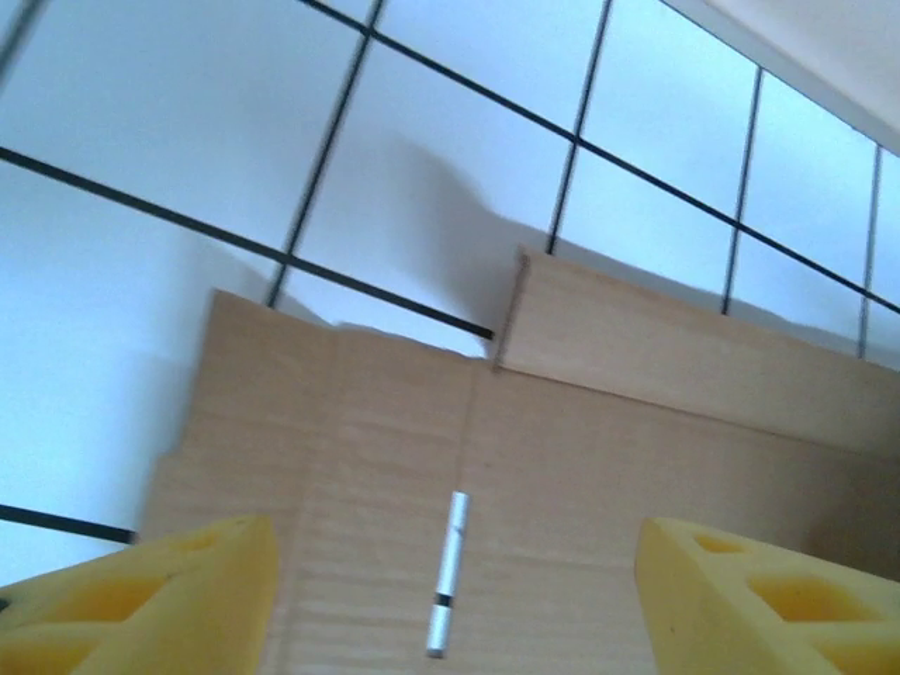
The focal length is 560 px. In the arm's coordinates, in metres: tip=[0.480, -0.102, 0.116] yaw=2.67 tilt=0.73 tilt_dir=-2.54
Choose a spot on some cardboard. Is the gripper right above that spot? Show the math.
Cardboard: pixel (345, 432)
Going straight down, the gripper lands at: (329, 487)
Offset right in the image ≈ 0.004 m
Offset up in the image ≈ 0.018 m
Image right, in the arm's axes = (cos(yaw), sin(yaw)) = (cos(2.67), sin(2.67)) = (-0.891, 0.454)
Image up, in the arm's axes = (-sin(yaw), cos(yaw)) = (-0.454, -0.891)
Move = offset right · image right + offset up · image up = 0.004 · (-0.891, 0.454) + 0.018 · (-0.454, -0.891) = (-0.012, -0.014) m
Target = tip + move = (0.480, -0.102) + (-0.012, -0.014) = (0.468, -0.116) m
Distance to move = √((-0.012)² + (-0.014)²) = 0.018 m
Lined up (within 0.02 m)? 0.018 < 0.02, so yes
